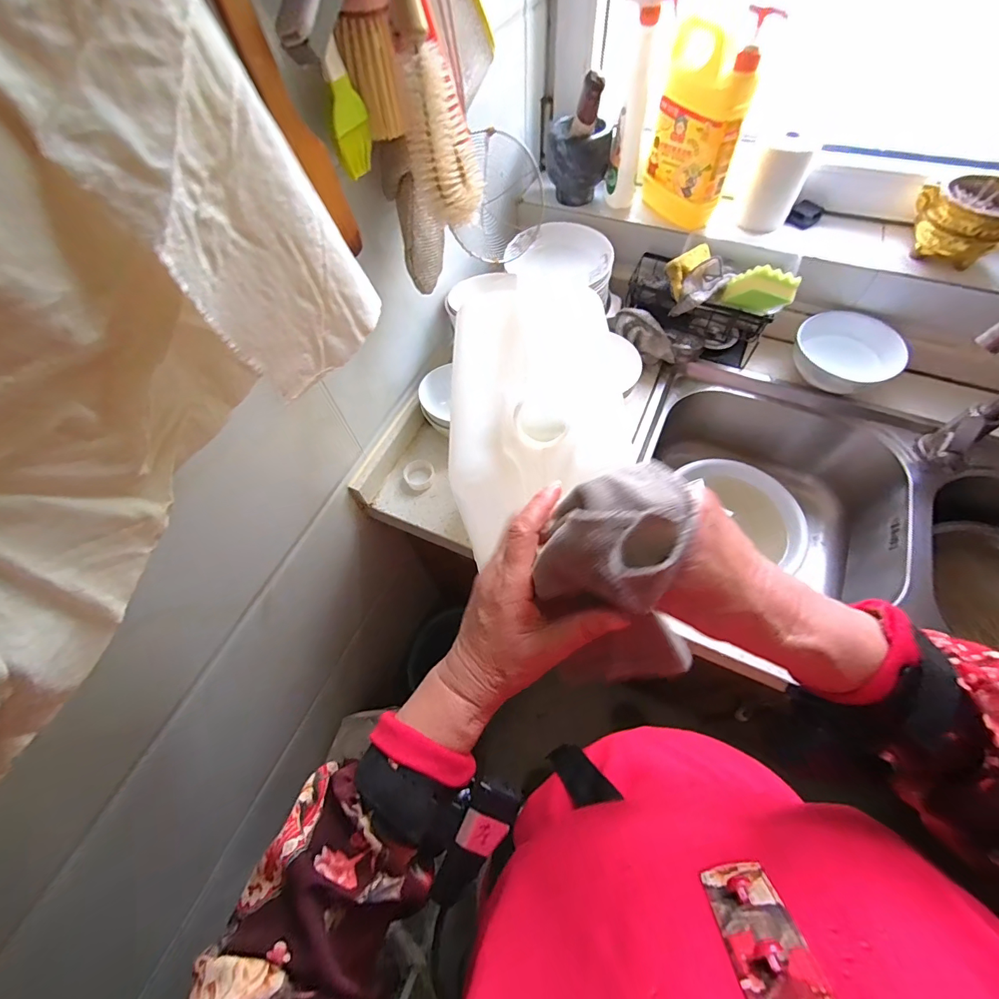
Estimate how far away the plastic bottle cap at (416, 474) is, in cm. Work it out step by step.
Opposite edges: (419, 459), (419, 494)
Physical size: about 5.3 cm
Size in the image = 494 - 459 = 35 px
Focal length: about 430 px
Depth = focal length * physical size / size in the image = 430 * 5.3 / 35 = 65.1 cm
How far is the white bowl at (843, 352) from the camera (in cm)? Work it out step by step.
Opposite edges: (792, 352), (909, 352)
Physical size: about 18.4 cm
Size in the image = 909 - 792 = 117 px
Depth = focal length * physical size / size in the image = 430 * 18.4 / 117 = 67.6 cm
